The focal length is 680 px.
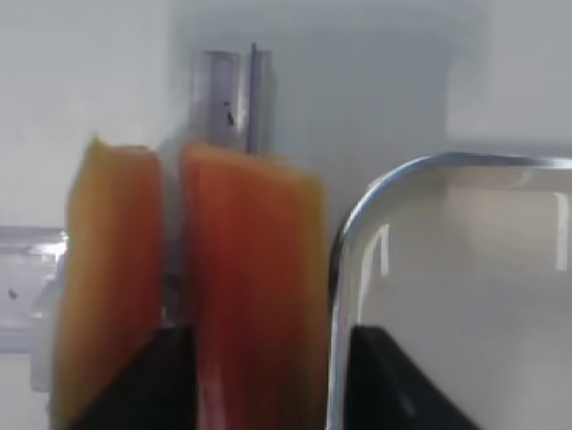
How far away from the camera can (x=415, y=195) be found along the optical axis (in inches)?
7.73

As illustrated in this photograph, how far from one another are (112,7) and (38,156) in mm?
44

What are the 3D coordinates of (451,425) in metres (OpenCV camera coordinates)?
(0.020, 0.026, 0.086)

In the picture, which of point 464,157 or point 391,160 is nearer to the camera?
point 464,157

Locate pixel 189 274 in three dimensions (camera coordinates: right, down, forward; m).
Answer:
(-0.024, 0.015, 0.172)

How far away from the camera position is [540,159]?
192 millimetres

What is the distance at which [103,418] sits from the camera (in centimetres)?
8.5

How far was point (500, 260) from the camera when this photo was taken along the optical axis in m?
0.202

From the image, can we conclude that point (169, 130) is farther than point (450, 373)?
No

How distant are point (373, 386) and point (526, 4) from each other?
0.445 feet

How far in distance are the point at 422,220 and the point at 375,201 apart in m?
0.016

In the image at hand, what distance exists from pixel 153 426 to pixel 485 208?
13.9cm

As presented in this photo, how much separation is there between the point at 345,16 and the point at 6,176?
10.2 centimetres

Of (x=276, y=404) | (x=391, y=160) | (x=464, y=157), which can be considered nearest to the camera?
(x=276, y=404)

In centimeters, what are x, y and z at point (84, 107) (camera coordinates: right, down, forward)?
(-5.4, -2.9, 18.1)

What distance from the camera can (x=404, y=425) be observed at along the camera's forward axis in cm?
8.5

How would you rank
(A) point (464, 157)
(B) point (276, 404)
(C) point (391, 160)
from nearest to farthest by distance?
1. (B) point (276, 404)
2. (A) point (464, 157)
3. (C) point (391, 160)

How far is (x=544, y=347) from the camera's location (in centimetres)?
20.7

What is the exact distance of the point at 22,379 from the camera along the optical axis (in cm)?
18.9

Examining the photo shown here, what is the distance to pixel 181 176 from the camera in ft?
0.588

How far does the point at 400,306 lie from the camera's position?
201mm
